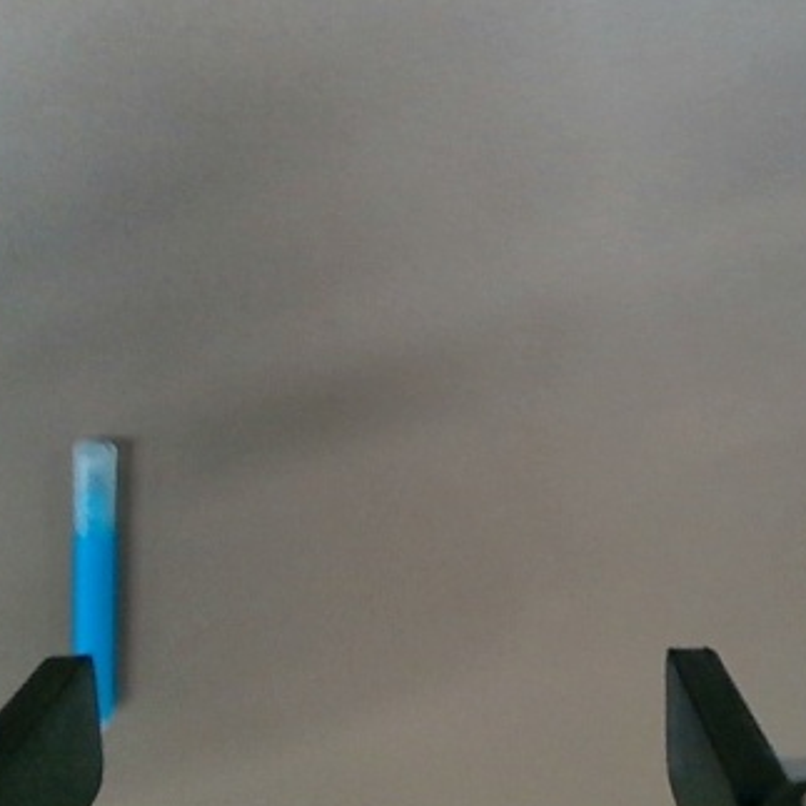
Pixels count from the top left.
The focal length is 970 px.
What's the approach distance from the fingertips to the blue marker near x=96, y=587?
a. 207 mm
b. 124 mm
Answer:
a
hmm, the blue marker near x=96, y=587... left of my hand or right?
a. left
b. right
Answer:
a
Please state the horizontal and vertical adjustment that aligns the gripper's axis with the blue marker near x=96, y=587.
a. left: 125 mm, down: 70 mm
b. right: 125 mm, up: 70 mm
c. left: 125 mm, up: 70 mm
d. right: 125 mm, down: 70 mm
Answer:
a
